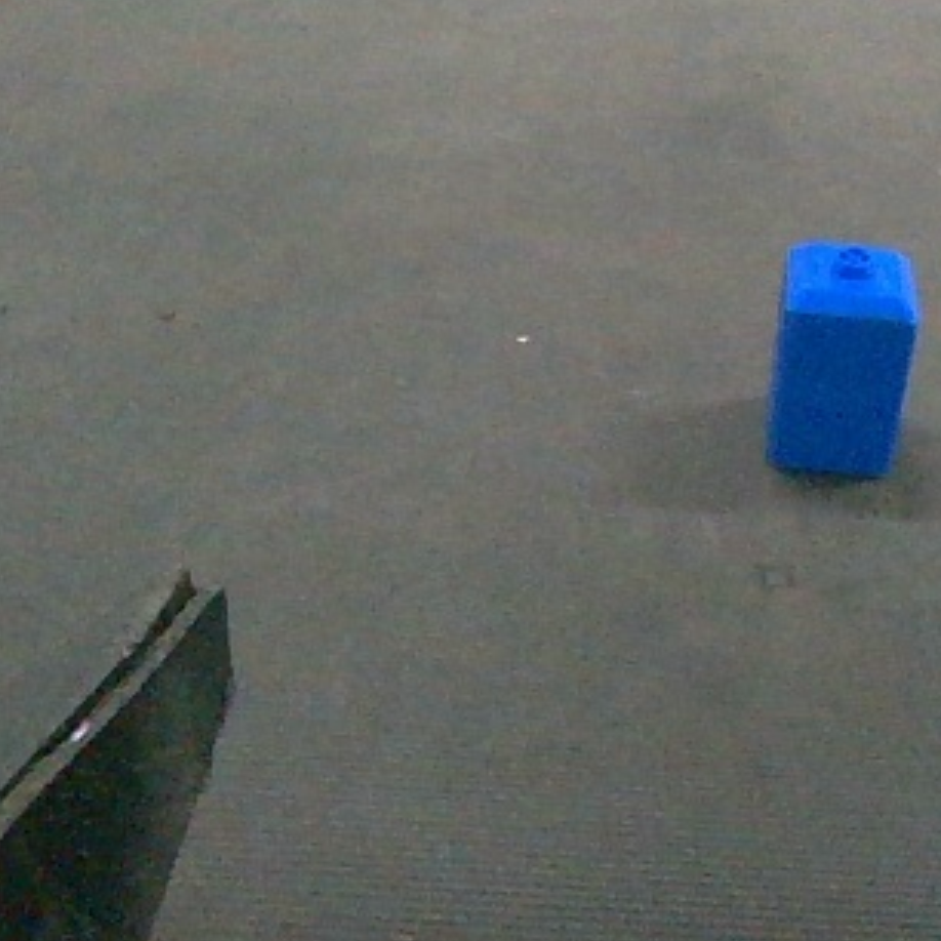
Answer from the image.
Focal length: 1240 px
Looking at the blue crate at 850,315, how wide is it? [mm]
~46 millimeters.
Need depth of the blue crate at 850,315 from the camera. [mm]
~413 millimeters.
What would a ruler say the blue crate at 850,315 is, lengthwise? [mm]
~81 millimeters.
